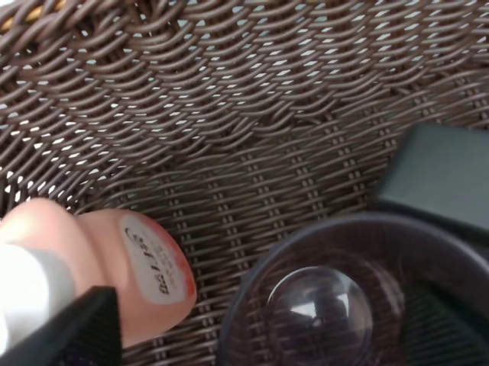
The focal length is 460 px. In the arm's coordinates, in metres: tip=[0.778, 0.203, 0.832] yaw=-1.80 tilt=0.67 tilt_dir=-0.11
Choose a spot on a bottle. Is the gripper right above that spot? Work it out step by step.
Bottle: pixel (56, 255)
Spot straight below the gripper: (273, 302)
Error right in the image ≈ -0.049 m
Error up in the image ≈ 0.010 m
Image right, in the arm's axes = (cos(yaw), sin(yaw)) = (cos(-1.80), sin(-1.80)) = (-0.227, -0.974)
Image up, in the arm's axes = (-sin(yaw), cos(yaw)) = (0.974, -0.227)
Move = error right × image right + error up × image up = -0.049 × (-0.227, -0.974) + 0.010 × (0.974, -0.227) = (0.021, 0.045) m
Goal = tip + move = (0.778, 0.203) + (0.021, 0.045) = (0.799, 0.248) m
Distance to move = √(0.021² + 0.045²) = 0.050 m
Lined up (within 0.02 m)? 0.050 ≥ 0.02, so no
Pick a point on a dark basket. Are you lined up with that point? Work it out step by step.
Dark basket: pixel (240, 122)
Spot straight below the gripper: (273, 302)
Error right in the image ≈ -0.013 m
Error up in the image ≈ 0.082 m
Image right, in the arm's axes = (cos(yaw), sin(yaw)) = (cos(-1.80), sin(-1.80)) = (-0.227, -0.974)
Image up, in the arm's axes = (-sin(yaw), cos(yaw)) = (0.974, -0.227)
Move = error right × image right + error up × image up = -0.013 × (-0.227, -0.974) + 0.082 × (0.974, -0.227) = (0.083, -0.006) m
Goal = tip + move = (0.778, 0.203) + (0.083, -0.006) = (0.861, 0.197) m
Distance to move = √(0.083² + (-0.006)²) = 0.083 m
Lined up (within 0.02 m)? 0.083 ≥ 0.02, so no
